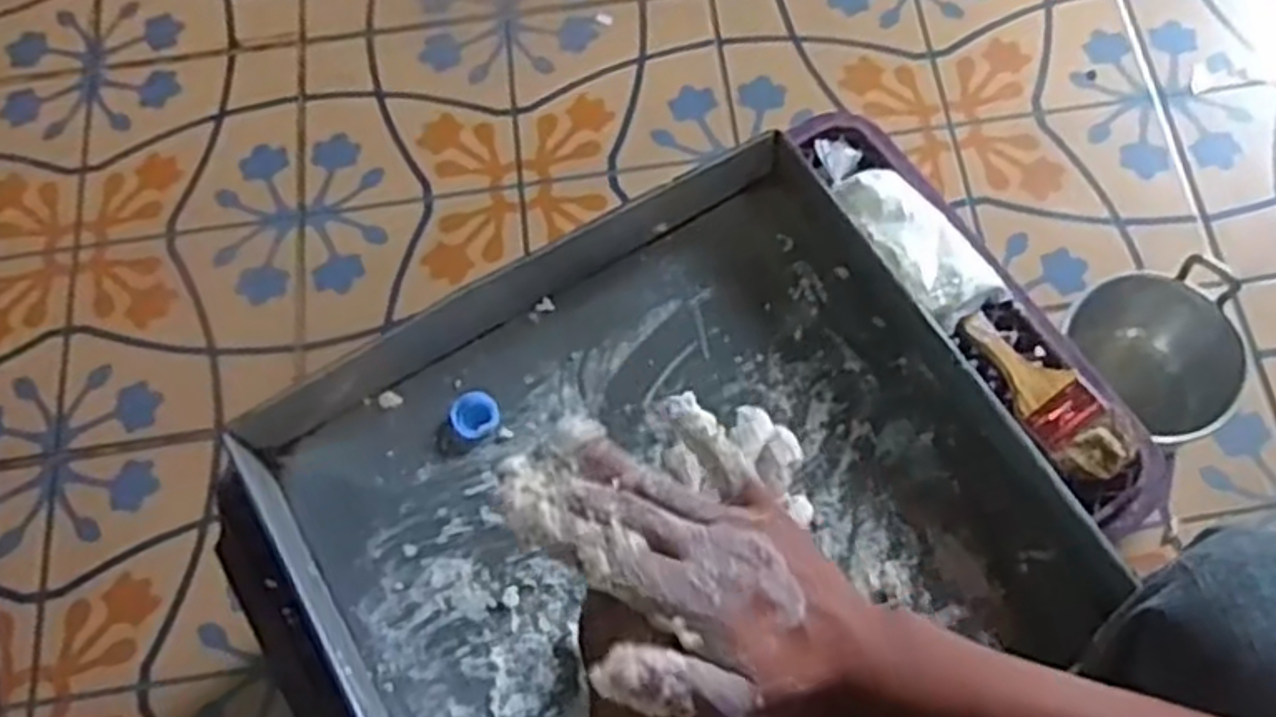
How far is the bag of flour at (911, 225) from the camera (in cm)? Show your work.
Opposite edges: (822, 138), (978, 313)
Physical span ≈ 17.8 cm
Span in the image = √((978 - 822)² + (313 - 138)²) = 234 px
Focal length ≈ 1010 px
Depth = focal length × physical span / span in the image = 1010 × 17.8 / 234 = 76.8 cm
